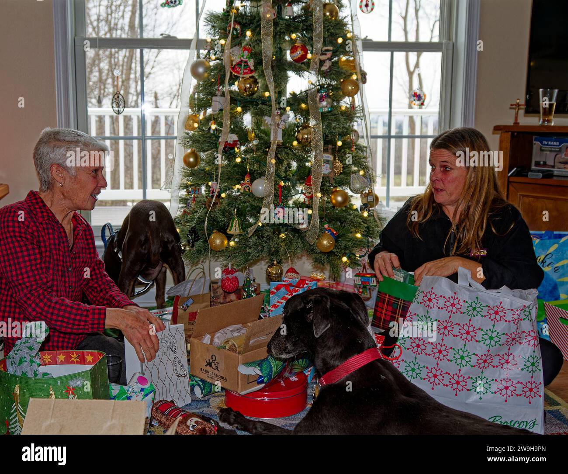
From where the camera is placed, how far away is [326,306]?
1707mm

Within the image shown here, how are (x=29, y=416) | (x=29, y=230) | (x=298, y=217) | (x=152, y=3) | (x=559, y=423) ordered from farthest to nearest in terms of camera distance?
(x=152, y=3) > (x=298, y=217) > (x=559, y=423) > (x=29, y=230) > (x=29, y=416)

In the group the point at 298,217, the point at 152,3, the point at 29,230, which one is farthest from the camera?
the point at 152,3

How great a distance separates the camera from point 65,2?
3643mm

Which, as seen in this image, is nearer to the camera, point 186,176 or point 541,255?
point 541,255

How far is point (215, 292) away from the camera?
10.7 feet

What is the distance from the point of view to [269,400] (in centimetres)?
226

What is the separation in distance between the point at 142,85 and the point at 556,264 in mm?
2943

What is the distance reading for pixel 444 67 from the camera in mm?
4270

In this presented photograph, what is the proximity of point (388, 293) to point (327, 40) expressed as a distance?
1.75 meters

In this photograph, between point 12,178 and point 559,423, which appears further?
point 12,178

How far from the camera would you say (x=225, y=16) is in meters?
3.24

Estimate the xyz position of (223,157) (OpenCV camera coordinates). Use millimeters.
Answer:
(-366, -478, 3314)

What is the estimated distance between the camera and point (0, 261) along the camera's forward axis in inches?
74.0

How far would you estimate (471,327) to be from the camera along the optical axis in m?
1.86

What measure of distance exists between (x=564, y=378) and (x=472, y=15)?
105 inches

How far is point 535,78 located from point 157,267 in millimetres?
3038

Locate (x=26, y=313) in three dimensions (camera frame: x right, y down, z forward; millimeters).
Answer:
(-898, 265, 1911)

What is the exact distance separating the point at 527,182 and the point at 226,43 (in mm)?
2234

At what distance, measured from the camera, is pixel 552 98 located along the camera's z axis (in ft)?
12.5

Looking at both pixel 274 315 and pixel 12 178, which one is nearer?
pixel 274 315

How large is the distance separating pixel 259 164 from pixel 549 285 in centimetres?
169

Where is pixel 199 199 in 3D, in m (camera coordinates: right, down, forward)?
(-0.52, -0.23, 3.35)
